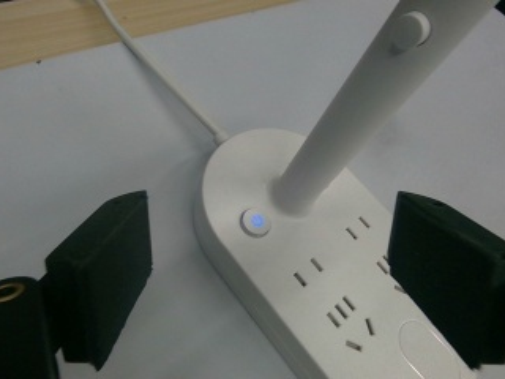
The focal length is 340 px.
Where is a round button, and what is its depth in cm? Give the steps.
Position in the image: (254, 221)
Edge pixels: (241, 216), (268, 230)
Size in the image = sqrt((268 - 241)^2 + (230 - 216)^2) = 30 px
Actual size ≈ 1.5 cm
Depth = focal length * actual size / size in the image = 340 * 1.5 / 30 = 17.0 cm
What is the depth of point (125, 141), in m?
0.218
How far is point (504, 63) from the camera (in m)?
0.411
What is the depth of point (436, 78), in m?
0.355
